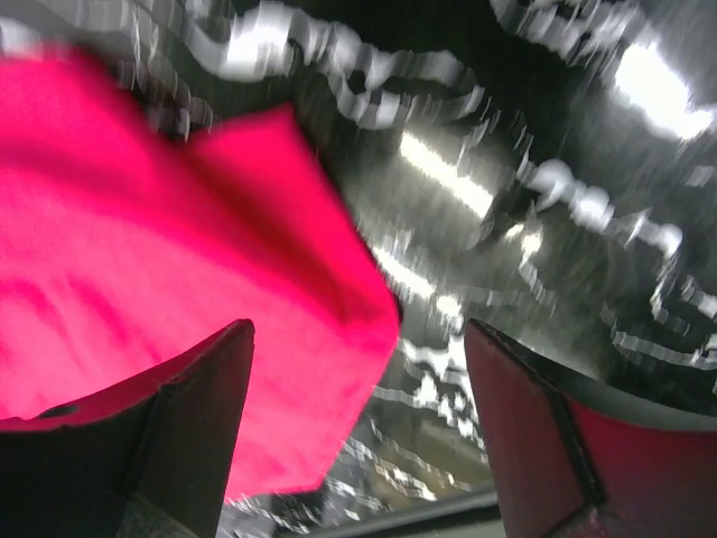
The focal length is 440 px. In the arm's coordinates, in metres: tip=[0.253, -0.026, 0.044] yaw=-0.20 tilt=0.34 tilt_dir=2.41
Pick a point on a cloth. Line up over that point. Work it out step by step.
Cloth: at (105, 280)
Going straight down, the gripper lands at: (385, 265)
Error right in the image ≈ -0.149 m
Error up in the image ≈ -0.038 m
Image right, in the arm's axes = (cos(yaw), sin(yaw)) = (cos(-0.20), sin(-0.20)) = (0.980, -0.199)
Image up, in the arm's axes = (-sin(yaw), cos(yaw)) = (0.199, 0.980)
Move = error right × image right + error up × image up = -0.149 × (0.980, -0.199) + (-0.038) × (0.199, 0.980) = (-0.154, -0.008) m
Target = tip + move = (0.253, -0.026) + (-0.154, -0.008) = (0.099, -0.034) m
Length of the move = √((-0.154)² + (-0.008)²) = 0.154 m
Lined up before moving (within 0.02 m)? 0.154 ≥ 0.02, so no
